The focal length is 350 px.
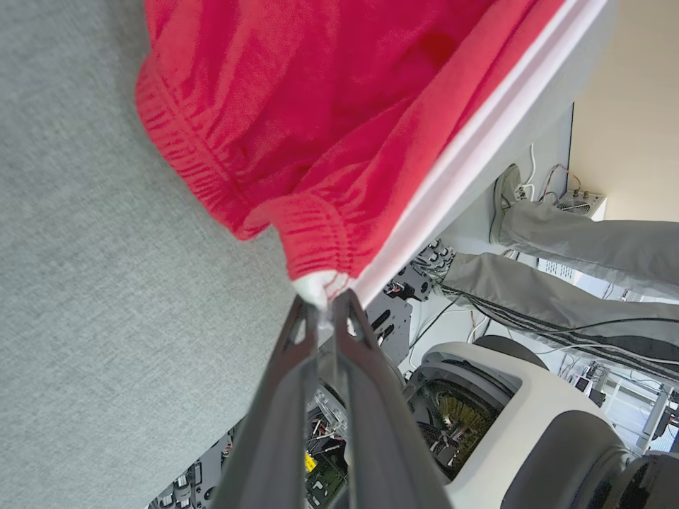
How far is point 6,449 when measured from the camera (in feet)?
0.470

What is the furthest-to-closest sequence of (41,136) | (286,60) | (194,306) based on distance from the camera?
(194,306), (286,60), (41,136)

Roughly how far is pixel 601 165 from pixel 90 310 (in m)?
1.377

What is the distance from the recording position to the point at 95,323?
145 millimetres

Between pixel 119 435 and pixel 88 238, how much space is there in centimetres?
11.6

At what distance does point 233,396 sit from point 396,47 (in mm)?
215

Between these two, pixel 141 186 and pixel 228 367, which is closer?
pixel 141 186

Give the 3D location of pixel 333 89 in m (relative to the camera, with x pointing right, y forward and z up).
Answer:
(-0.003, 0.146, 0.071)

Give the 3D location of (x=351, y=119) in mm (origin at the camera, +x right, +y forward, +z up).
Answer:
(5, 153, 60)

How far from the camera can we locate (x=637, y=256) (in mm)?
621

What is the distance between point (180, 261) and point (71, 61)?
0.285ft

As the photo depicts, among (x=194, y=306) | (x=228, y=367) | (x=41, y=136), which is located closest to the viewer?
(x=41, y=136)

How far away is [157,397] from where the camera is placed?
0.183 m

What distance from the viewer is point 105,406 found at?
0.166 metres

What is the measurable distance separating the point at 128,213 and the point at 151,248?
1.9 cm

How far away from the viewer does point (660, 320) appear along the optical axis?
21.57 inches

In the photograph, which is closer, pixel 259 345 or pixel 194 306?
pixel 194 306

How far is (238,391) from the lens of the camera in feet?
0.719

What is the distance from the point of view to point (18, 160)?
0.106m

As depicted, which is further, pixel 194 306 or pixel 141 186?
pixel 194 306

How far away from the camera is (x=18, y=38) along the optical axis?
9.5 cm

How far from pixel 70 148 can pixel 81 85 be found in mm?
22

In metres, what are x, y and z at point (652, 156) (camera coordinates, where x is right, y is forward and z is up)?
(0.853, 0.960, 0.267)
